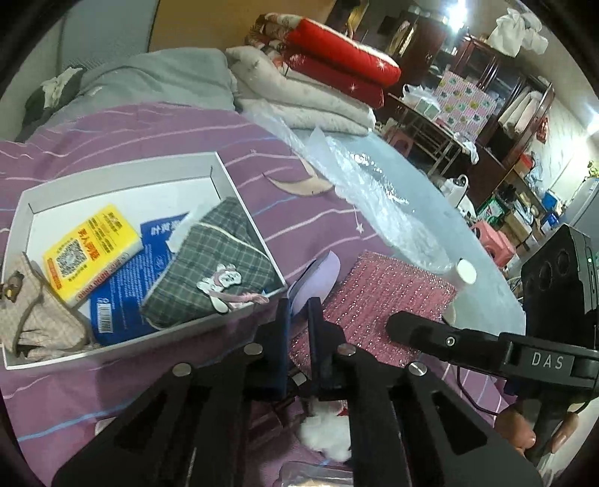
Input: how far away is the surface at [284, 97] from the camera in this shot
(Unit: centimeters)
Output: Maybe 59.3 cm.
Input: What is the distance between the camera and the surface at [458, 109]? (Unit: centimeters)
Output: 175.2 cm, roughly.
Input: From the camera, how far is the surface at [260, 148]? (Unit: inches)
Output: Its depth is about 12.1 in.
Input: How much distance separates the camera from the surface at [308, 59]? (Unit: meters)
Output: Somewhere near 0.502 m.
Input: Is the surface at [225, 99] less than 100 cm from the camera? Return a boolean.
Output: True
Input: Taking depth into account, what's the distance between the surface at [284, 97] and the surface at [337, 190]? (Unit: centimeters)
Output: Around 47.6 cm.
